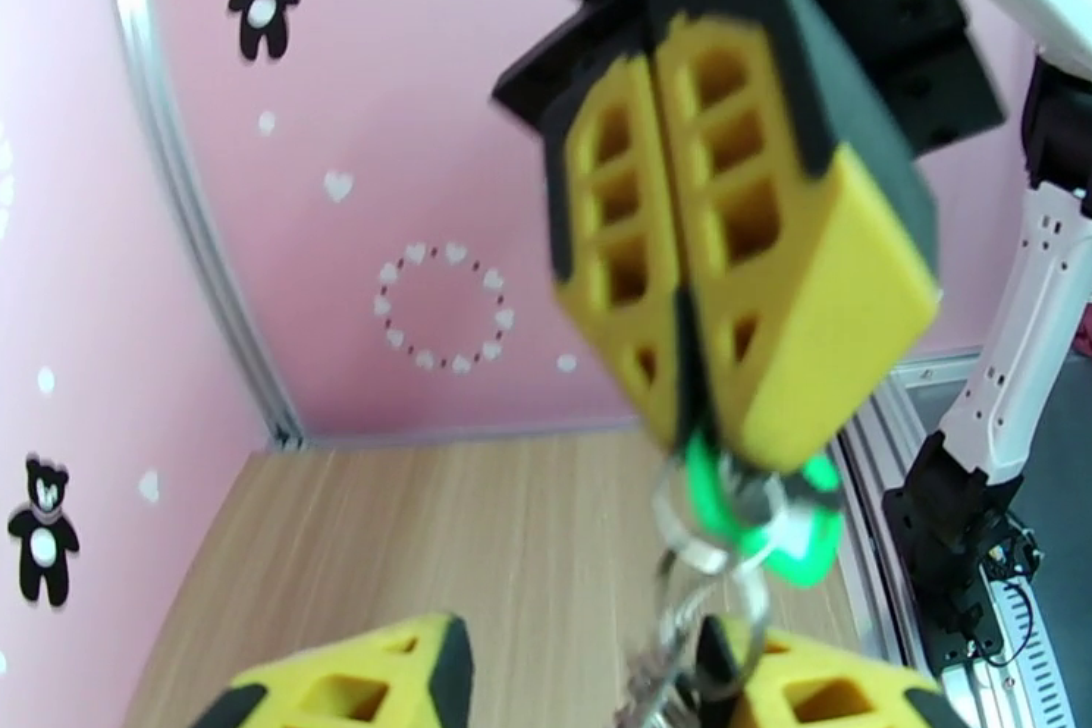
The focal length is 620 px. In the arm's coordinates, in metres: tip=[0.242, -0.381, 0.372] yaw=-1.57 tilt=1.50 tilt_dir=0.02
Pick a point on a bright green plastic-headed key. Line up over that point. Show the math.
Bright green plastic-headed key: pixel (708, 498)
Where the gripper would land: below the image
Gap right in the image: about 0.019 m
Gap up in the image: about 0.001 m
Image right, in the arm's axes = (cos(yaw), sin(yaw)) = (cos(-1.57), sin(-1.57)) = (0.001, -1.000)
Image up, in the arm's axes = (-sin(yaw), cos(yaw)) = (1.000, 0.001)
Move = gap right * image right + gap up * image up = 0.019 * (0.001, -1.000) + 0.001 * (1.000, 0.001) = (0.001, -0.019) m
Target = tip + move = (0.242, -0.381) + (0.001, -0.019) = (0.243, -0.400) m
Length of the move = sqrt(0.001^2 + (-0.019)^2) = 0.019 m
Lined up already (within 0.02 m)? 0.019 < 0.02, so yes
